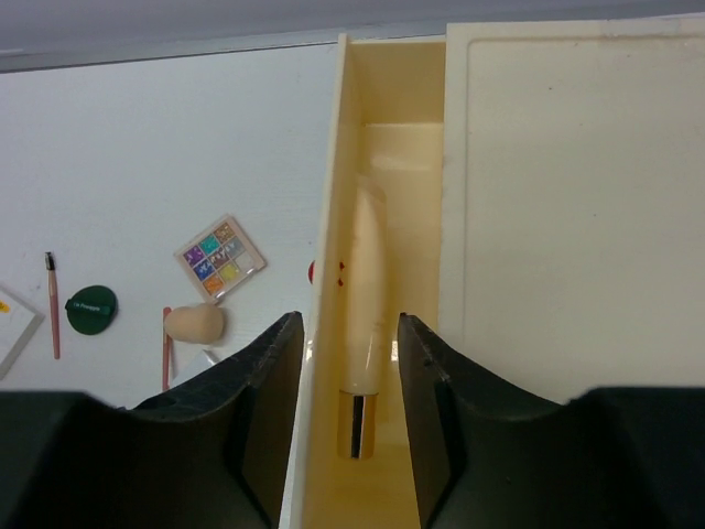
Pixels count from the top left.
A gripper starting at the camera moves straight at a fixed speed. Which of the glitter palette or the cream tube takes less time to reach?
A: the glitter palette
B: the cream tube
B: the cream tube
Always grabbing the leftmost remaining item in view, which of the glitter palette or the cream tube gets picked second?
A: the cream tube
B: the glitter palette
A: the cream tube
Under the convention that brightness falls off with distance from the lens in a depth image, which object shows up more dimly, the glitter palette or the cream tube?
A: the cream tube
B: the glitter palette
B: the glitter palette
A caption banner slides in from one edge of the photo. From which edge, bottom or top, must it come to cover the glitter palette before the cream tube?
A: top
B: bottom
A: top
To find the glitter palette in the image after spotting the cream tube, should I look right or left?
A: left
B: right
A: left
